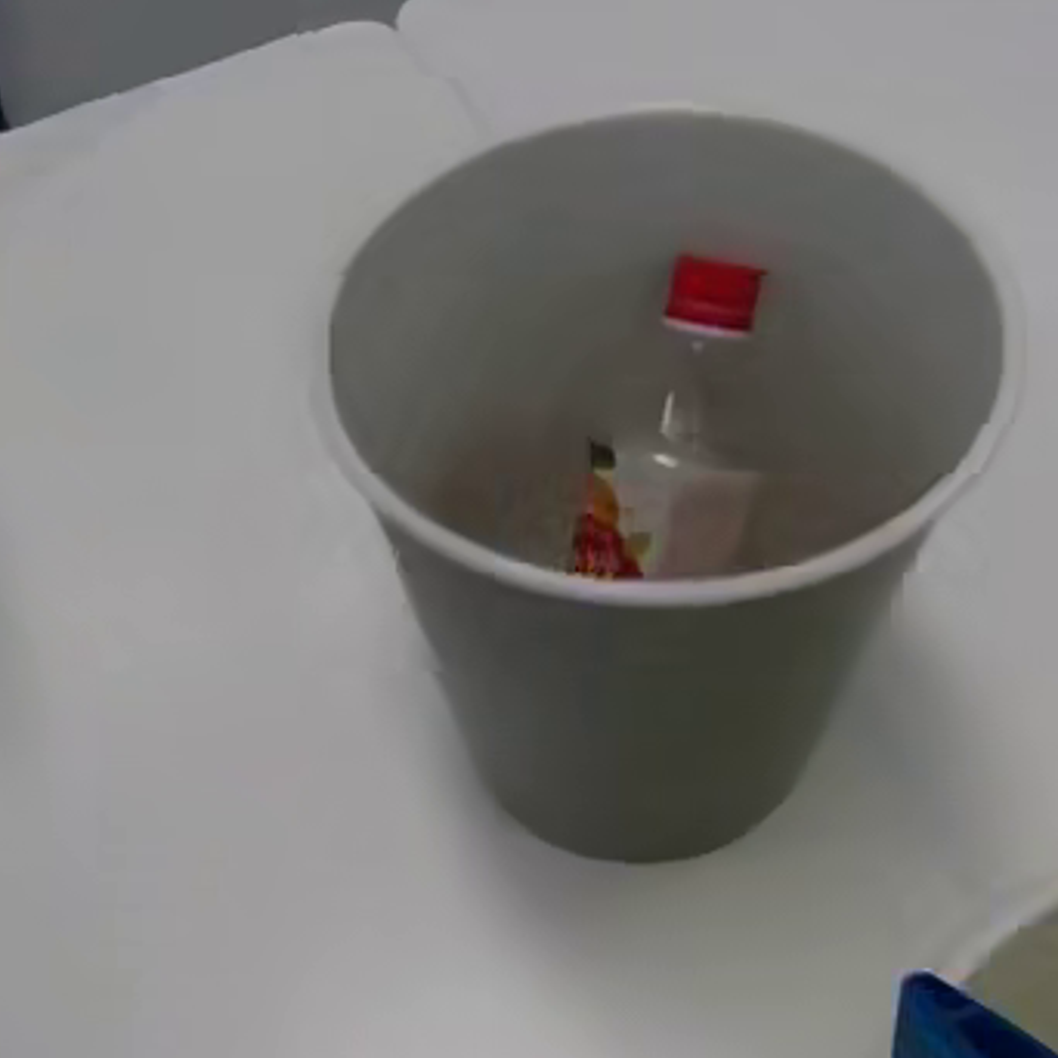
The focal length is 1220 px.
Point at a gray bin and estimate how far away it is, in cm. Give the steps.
Pixel: (635, 734)
Edge pixels: (342, 281), (887, 605)
Apparent span = √((887 − 342)² + (605 − 281)²) = 634 px
True span ≈ 19.2 cm
Distance from the camera = focal length × true span ÷ apparent span = 1220 × 19.2 ÷ 634 = 36.9 cm
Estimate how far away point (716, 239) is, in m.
0.437
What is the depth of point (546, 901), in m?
0.507
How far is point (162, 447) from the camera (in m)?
0.663
